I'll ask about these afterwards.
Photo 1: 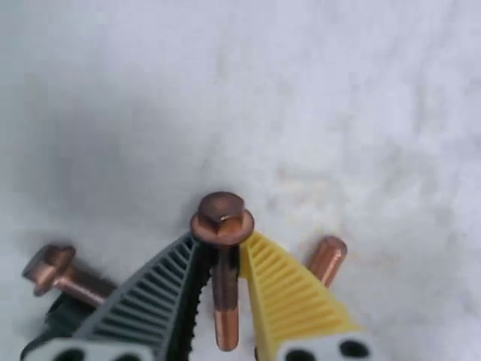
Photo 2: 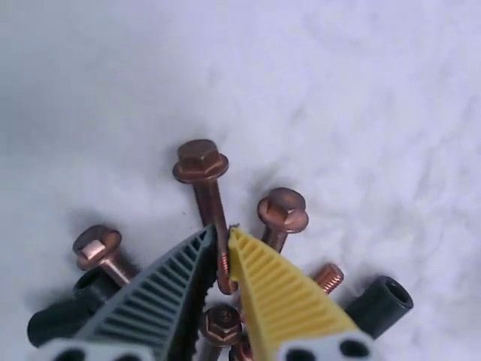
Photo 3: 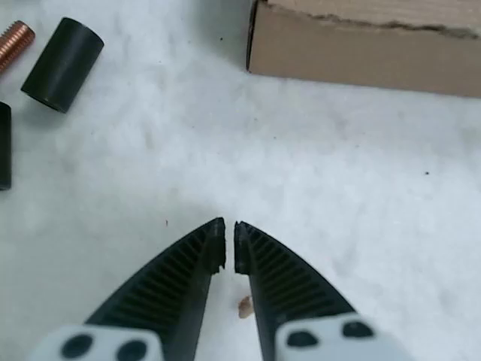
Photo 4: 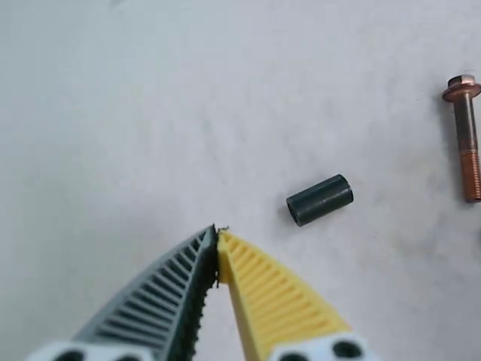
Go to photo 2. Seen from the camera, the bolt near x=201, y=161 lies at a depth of 13 centimetres.
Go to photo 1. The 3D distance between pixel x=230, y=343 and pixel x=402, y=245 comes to 9 centimetres.
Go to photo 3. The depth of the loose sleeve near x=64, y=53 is 14 centimetres.
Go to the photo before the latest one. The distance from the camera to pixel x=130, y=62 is 17 centimetres.
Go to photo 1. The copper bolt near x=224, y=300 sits 13 centimetres from the camera.
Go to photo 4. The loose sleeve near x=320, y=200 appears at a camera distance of 19 centimetres.
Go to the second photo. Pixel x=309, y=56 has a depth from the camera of 12 centimetres.
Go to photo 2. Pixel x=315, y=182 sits 14 centimetres from the camera.
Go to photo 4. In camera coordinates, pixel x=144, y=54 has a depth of 26 centimetres.
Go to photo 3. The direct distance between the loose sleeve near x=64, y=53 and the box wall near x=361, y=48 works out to 13 centimetres.
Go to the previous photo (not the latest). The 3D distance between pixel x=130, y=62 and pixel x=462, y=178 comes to 18 centimetres.
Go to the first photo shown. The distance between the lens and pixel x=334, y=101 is 11 centimetres.
